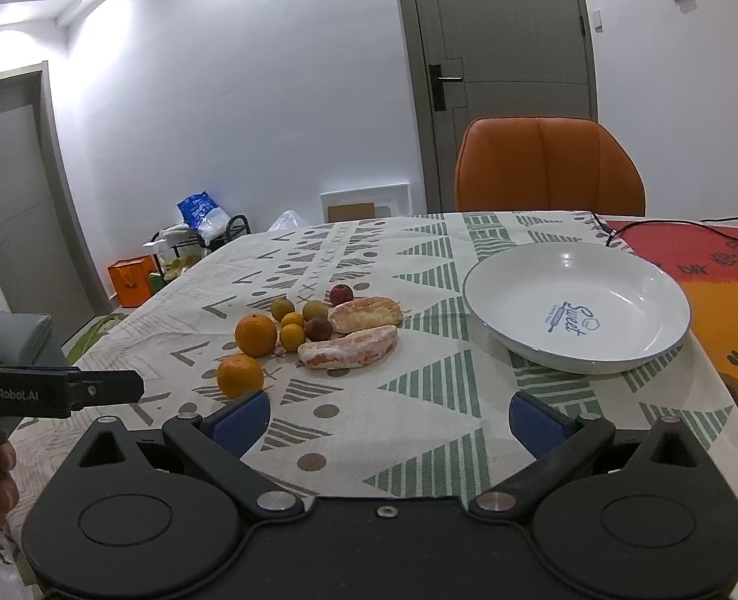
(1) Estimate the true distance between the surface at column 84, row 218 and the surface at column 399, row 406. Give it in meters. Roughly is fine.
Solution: Going straight from the surface at column 84, row 218 to the surface at column 399, row 406 covers 2.95 m.
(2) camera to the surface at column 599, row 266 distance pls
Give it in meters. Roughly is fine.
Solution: From the viewpoint of this photo, the surface at column 599, row 266 is 0.33 m away.
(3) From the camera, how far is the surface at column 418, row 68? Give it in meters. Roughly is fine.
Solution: In camera coordinates, the surface at column 418, row 68 has a depth of 1.49 m.
